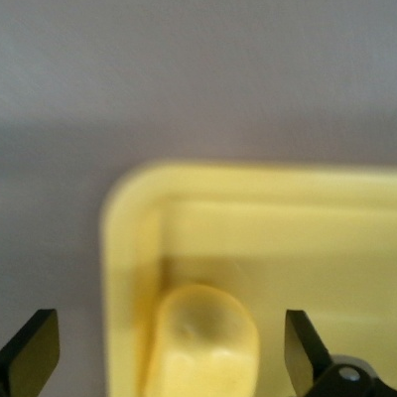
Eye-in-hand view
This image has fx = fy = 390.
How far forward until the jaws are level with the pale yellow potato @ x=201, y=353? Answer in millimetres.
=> 33 millimetres more.
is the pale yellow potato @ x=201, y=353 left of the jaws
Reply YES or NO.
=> NO
